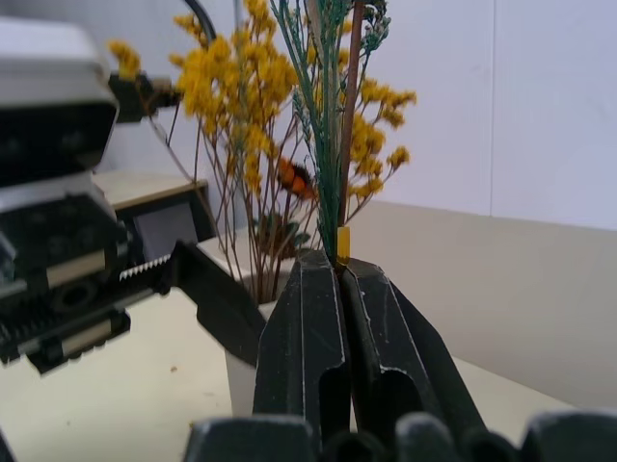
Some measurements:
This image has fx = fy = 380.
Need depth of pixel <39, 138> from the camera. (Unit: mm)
113 millimetres

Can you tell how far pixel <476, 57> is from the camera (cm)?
59.2 centimetres

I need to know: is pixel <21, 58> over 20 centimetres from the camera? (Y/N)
N

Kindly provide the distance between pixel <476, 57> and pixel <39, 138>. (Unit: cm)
64.3 centimetres

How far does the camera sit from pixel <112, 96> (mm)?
123 millimetres

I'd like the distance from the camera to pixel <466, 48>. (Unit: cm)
59.8 centimetres

